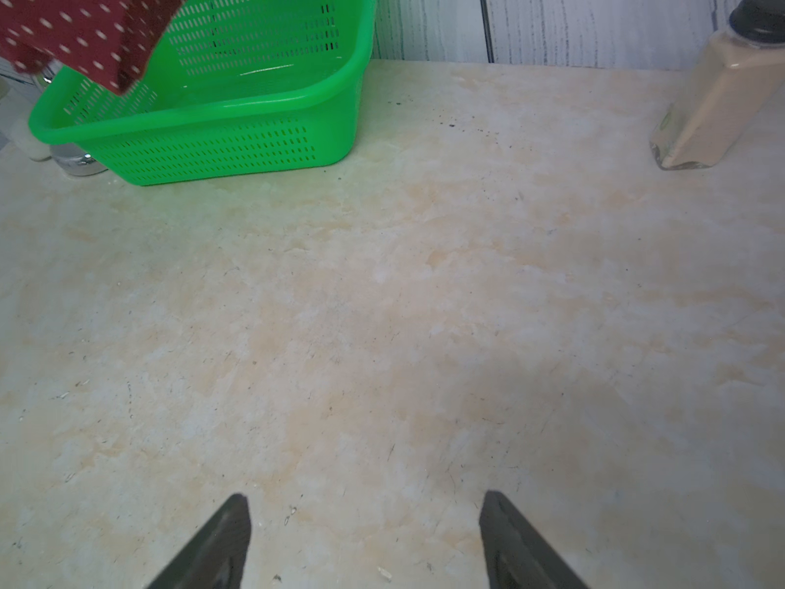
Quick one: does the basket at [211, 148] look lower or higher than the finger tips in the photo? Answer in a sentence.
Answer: In the photo, the basket at [211, 148] appears higher than the finger tips.
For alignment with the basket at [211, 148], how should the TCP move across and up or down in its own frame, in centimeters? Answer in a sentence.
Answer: To aim the arm at the basket, jog it 16.4 centimeters left and 6.9 centimeters up.
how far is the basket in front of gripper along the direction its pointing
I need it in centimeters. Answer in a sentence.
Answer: Measured along the approach axis, the fingertips are short of the basket by 29.9 centimeters.
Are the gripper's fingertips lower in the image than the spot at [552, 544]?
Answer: No.
